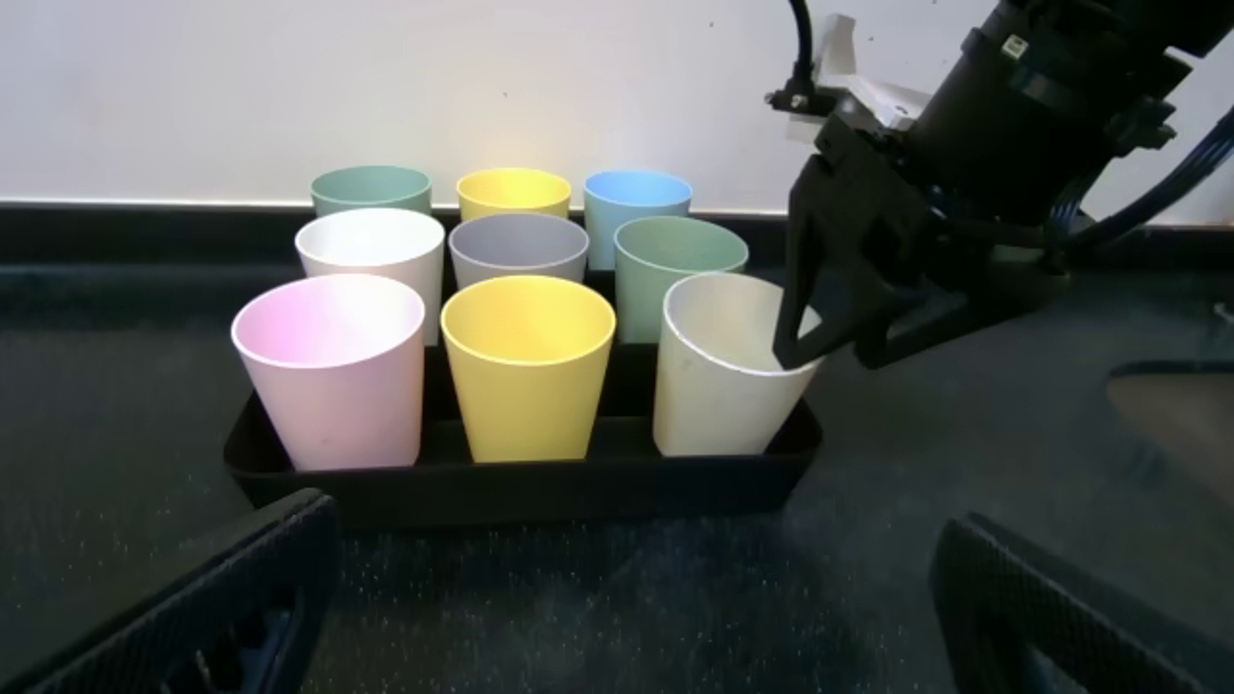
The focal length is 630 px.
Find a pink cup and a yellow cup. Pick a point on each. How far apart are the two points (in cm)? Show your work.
Pink cup: pixel (328, 336), depth ≈ 30.8 cm
Yellow cup: pixel (529, 324), depth ≈ 32.8 cm
Difference across the image ≈ 9.7 cm
Depth difference = 32.8 - 30.8 = 2.0 cm
Straight-line distance = √(difference across the image² + depth difference²) = √(9.7² + 2.0²) = 9.9 cm
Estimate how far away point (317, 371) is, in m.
0.245
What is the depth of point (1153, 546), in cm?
30.6
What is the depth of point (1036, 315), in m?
0.538
